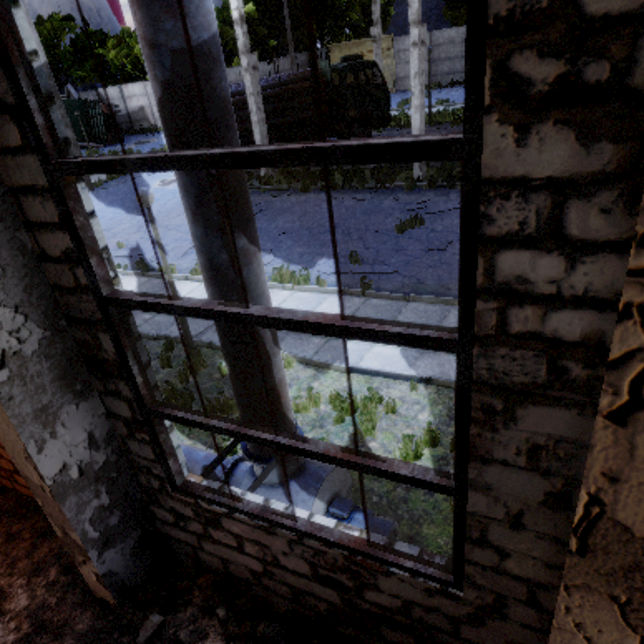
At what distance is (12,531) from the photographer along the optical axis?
21.5ft

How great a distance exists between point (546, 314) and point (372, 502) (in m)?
5.10

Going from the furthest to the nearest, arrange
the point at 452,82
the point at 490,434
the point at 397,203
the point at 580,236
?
the point at 452,82, the point at 397,203, the point at 490,434, the point at 580,236

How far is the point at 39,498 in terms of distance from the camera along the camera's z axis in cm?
466

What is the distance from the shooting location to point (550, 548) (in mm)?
3114

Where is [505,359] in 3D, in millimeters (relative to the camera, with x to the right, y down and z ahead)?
(916, 207, 2711)

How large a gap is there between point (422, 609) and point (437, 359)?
247 inches

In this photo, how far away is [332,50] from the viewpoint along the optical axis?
158 feet

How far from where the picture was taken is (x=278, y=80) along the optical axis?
26259mm

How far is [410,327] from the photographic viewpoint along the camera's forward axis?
3001 mm

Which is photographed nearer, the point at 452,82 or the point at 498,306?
the point at 498,306

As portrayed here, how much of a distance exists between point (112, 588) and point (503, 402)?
4521 mm

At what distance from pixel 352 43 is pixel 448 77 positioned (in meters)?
8.48

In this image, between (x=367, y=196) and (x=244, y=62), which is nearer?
(x=367, y=196)

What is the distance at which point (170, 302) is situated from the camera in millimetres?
3790

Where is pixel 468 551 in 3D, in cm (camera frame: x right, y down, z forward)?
(100, 157, 346)

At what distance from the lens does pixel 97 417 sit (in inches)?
189

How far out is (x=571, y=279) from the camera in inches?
94.6

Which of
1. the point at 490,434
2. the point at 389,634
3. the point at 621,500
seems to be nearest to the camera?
the point at 621,500

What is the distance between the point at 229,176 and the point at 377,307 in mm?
8074

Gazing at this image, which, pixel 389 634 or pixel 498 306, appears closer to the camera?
pixel 498 306

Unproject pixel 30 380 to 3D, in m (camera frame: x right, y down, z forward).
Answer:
(-2.38, 0.50, 4.20)

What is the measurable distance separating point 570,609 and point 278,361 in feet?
11.8
